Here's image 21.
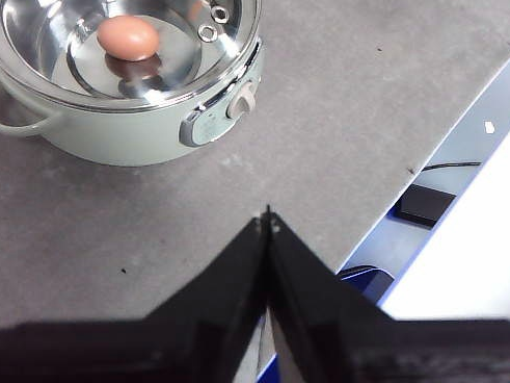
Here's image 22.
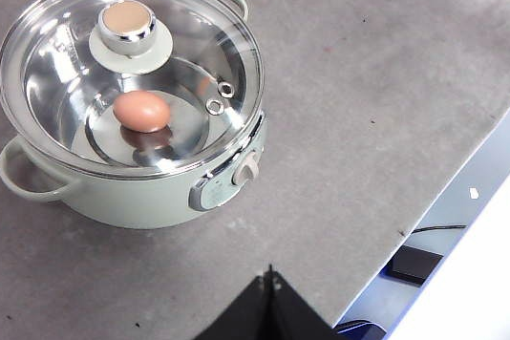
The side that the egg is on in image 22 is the left.
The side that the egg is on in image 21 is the left.
